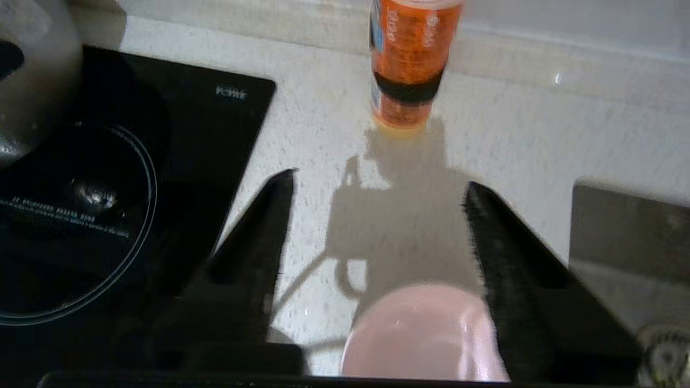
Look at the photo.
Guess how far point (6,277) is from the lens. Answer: roughly 28.2 cm
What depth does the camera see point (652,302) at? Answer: roughly 27.0 cm
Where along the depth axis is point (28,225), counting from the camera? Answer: roughly 29.7 cm
